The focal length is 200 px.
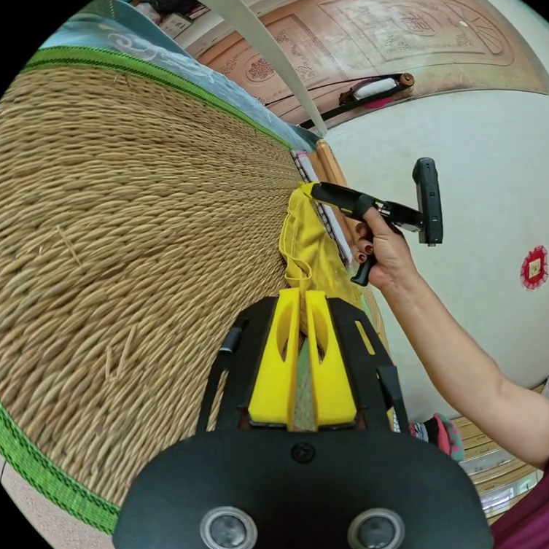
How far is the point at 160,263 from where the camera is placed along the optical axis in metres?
0.187

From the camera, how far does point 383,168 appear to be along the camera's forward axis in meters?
1.156

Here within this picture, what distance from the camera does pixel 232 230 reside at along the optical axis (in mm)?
305

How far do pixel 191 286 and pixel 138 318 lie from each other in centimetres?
7.1

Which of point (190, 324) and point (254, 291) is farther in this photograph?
point (254, 291)

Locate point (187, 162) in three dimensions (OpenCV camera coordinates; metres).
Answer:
(-0.121, -0.152, 0.246)

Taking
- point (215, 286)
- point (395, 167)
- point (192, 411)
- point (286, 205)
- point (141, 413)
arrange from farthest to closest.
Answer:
point (395, 167) > point (286, 205) > point (215, 286) > point (192, 411) > point (141, 413)

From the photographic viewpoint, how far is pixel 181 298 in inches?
7.82

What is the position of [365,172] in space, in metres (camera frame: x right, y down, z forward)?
(0.594, -0.715, 1.222)

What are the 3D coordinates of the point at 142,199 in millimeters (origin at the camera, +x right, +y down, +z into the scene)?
(-135, -78, 181)

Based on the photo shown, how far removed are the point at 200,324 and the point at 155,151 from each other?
0.684 feet

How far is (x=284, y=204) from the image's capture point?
0.519 m

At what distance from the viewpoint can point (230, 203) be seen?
0.318m

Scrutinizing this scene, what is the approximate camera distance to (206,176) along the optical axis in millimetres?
278

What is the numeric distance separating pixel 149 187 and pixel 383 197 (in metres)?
1.362

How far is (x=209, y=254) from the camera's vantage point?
0.826 ft

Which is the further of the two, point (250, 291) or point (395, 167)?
point (395, 167)

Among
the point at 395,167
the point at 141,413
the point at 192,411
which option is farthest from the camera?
the point at 395,167

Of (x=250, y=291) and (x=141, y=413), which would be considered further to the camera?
(x=250, y=291)

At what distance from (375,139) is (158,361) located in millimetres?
1632

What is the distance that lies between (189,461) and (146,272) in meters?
0.169

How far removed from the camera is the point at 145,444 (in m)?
0.111

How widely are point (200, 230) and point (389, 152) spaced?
4.758 feet
